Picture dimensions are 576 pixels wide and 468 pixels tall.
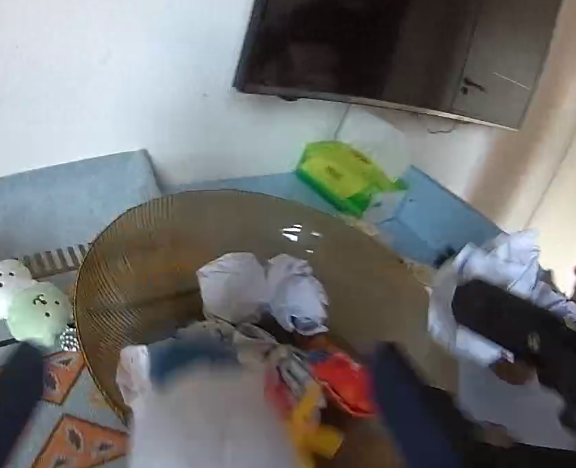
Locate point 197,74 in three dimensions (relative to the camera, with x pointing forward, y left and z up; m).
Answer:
(0.415, 0.090, 0.167)

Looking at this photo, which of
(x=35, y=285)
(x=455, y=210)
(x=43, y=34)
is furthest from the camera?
(x=455, y=210)

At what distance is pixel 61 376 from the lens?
9.46 inches

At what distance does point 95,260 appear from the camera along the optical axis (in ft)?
0.83

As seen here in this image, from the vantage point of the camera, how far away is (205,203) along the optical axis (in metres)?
0.35

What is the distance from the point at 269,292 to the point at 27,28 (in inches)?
11.46

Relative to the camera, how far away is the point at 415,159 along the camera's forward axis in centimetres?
84.9

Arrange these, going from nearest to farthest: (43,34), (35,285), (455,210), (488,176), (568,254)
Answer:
(35,285) → (43,34) → (455,210) → (488,176) → (568,254)

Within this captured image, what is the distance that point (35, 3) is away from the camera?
10.22 inches

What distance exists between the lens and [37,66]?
0.29 metres

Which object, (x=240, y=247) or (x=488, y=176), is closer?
(x=240, y=247)

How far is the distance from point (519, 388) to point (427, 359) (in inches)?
8.20

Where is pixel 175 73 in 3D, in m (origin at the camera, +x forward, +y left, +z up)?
(0.396, 0.109, 0.163)

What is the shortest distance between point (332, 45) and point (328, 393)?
0.998 ft

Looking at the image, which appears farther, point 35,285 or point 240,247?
point 240,247

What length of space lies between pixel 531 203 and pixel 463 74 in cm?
189.3

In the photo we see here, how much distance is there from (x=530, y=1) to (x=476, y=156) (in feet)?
1.68

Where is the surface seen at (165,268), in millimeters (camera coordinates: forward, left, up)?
(326, 97, -27)

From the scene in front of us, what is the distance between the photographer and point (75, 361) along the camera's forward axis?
0.25 m

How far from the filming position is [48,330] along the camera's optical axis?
9.60 inches

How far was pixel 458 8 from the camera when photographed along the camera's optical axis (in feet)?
1.61

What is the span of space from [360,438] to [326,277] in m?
0.15
